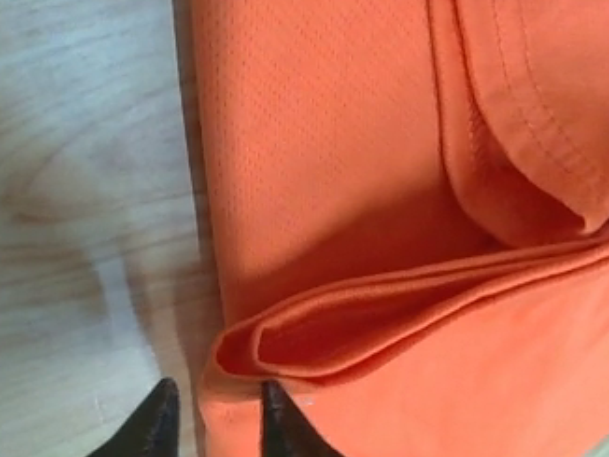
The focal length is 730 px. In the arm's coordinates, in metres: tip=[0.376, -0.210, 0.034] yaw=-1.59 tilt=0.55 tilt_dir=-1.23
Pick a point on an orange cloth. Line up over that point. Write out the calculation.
Orange cloth: at (503, 84)
Going straight down, the gripper lands at: (168, 340)
Error right in the image ≈ 0.077 m
Error up in the image ≈ 0.048 m
Image right, in the arm's axes = (cos(yaw), sin(yaw)) = (cos(-1.59), sin(-1.59)) = (-0.019, -1.000)
Image up, in the arm's axes = (-sin(yaw), cos(yaw)) = (1.000, -0.019)
Move = error right × image right + error up × image up = 0.077 × (-0.019, -1.000) + 0.048 × (1.000, -0.019) = (0.047, -0.078) m
Target = tip + move = (0.376, -0.210) + (0.047, -0.078) = (0.423, -0.288) m
Distance to move = √(0.047² + (-0.078)²) = 0.091 m
Already lined up (within 0.02 m)? 0.091 ≥ 0.02, so no
